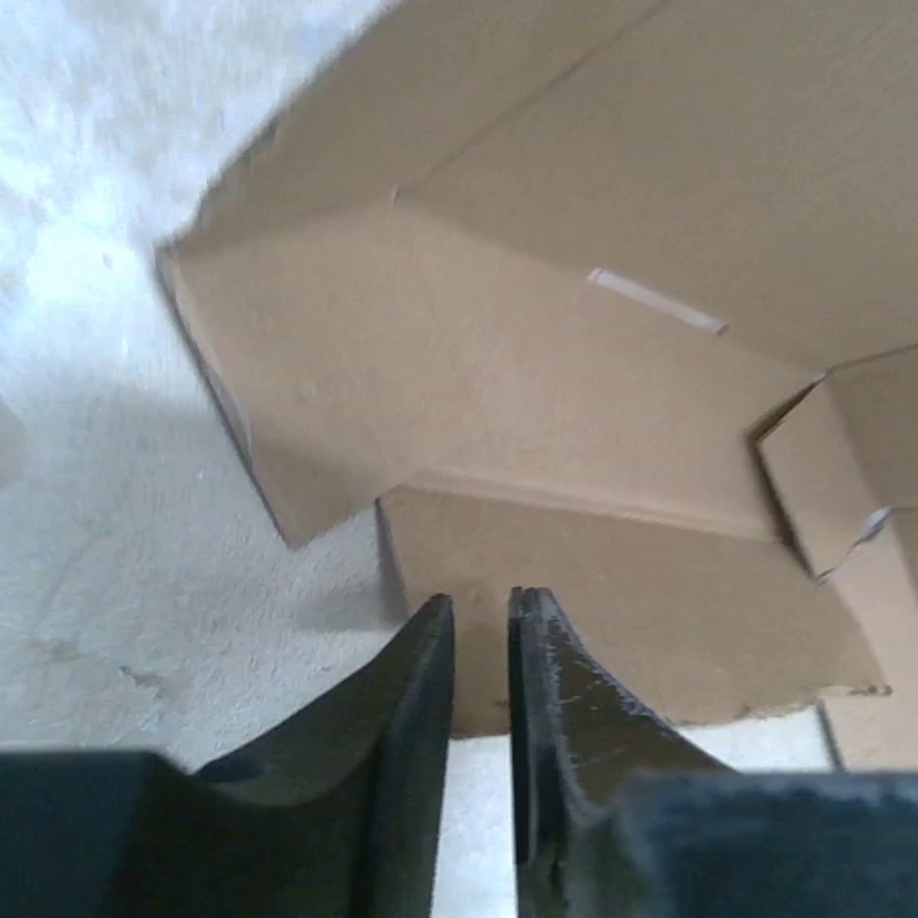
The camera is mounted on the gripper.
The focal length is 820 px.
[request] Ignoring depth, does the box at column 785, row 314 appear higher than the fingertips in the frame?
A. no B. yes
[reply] B
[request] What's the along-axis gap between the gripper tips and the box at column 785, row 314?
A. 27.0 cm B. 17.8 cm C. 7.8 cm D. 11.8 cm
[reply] D
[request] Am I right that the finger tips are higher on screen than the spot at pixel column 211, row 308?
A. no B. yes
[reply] A
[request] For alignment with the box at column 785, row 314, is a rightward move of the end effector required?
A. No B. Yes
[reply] B
